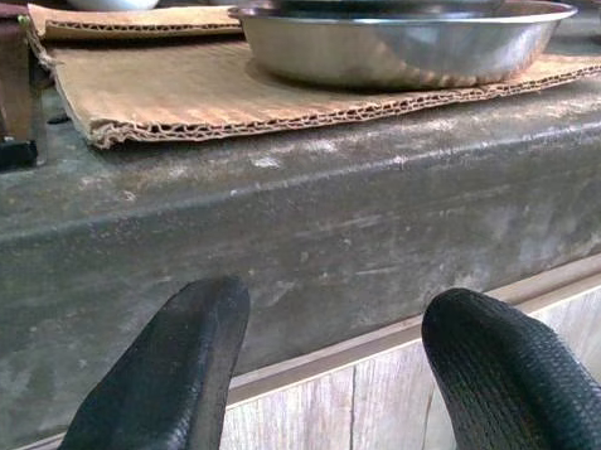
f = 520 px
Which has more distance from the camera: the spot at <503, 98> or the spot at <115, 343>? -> spot at <503, 98>
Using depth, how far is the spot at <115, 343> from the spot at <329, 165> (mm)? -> 87
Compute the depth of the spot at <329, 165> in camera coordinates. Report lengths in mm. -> 168
